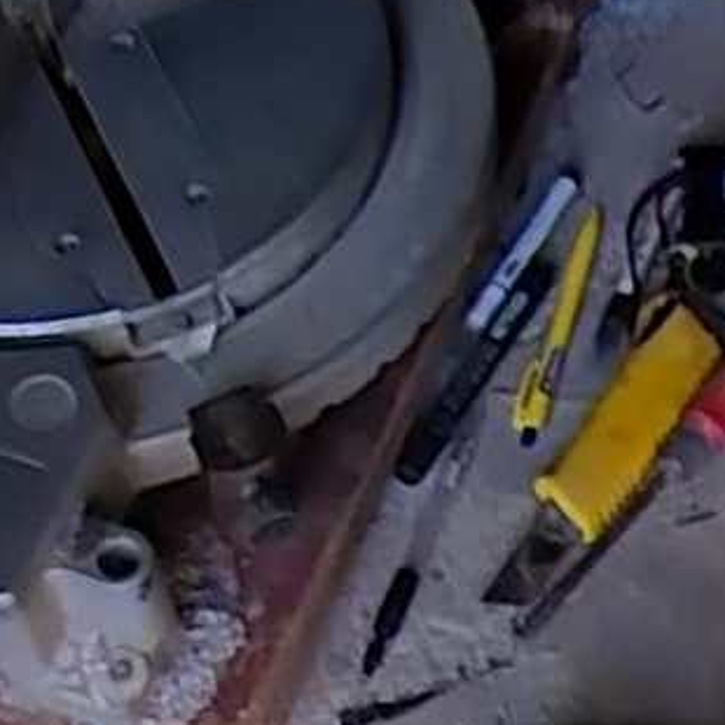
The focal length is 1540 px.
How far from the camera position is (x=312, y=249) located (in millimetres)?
611

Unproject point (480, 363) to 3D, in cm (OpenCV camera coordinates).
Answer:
(5.1, 0.1, 68.6)

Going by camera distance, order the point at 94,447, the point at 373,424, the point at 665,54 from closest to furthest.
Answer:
the point at 94,447, the point at 373,424, the point at 665,54

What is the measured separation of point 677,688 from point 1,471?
0.273m

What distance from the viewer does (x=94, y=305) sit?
1.915 feet

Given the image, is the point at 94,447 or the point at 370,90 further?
the point at 370,90

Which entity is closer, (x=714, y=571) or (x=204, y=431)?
(x=204, y=431)

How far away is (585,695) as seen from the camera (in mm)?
601

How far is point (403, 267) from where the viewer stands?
611 mm

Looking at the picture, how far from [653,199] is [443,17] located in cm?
13.1

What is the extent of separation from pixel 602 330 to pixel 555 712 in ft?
0.613

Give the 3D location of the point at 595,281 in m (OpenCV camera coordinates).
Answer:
(0.105, -0.036, 0.720)

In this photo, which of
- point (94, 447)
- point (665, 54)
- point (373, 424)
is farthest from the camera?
point (665, 54)

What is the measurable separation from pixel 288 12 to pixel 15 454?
0.252m

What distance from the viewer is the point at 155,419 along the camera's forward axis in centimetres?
57.4

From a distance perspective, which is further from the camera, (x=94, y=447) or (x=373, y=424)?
(x=373, y=424)

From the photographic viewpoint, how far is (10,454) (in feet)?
1.782

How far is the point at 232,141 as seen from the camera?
0.637 metres

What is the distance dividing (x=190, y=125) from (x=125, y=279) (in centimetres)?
7.9

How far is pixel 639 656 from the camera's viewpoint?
0.615m

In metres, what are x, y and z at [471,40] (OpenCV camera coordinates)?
(0.048, -0.143, 0.705)

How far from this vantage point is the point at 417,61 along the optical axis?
690mm

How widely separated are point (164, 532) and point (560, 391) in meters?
0.189
